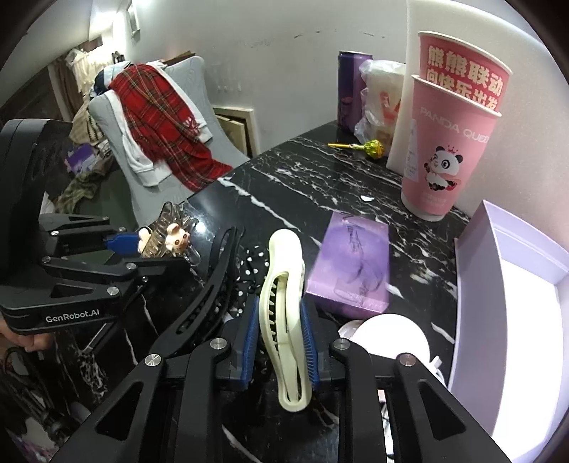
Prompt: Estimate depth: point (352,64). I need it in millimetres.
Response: 229 millimetres

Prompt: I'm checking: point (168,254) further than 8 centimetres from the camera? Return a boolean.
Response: true

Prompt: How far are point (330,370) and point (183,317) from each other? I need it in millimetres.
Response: 101 millimetres

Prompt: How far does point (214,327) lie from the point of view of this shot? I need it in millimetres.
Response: 138 millimetres

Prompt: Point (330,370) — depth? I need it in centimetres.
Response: 6.7 centimetres

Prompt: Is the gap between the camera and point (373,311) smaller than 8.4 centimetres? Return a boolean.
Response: false

